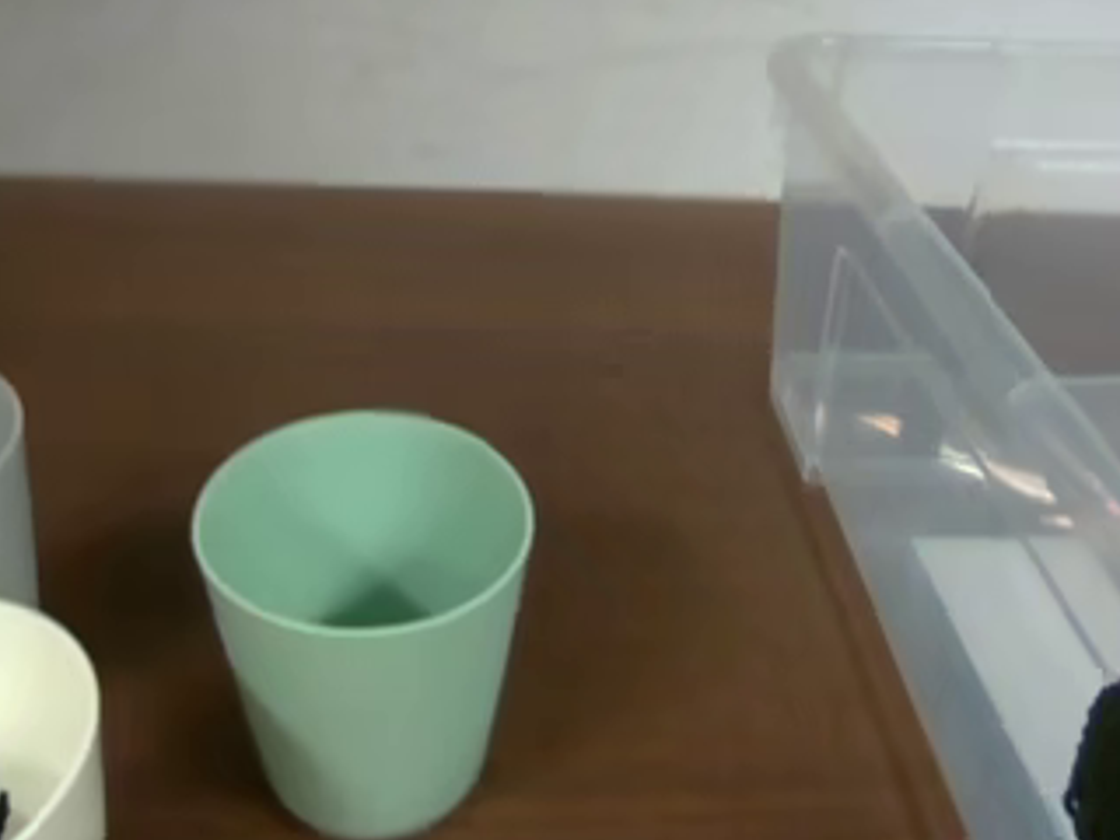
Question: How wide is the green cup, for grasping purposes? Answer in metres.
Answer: ~0.066 meters

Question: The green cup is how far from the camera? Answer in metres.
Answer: ~0.302 meters

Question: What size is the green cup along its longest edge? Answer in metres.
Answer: ~0.103 meters

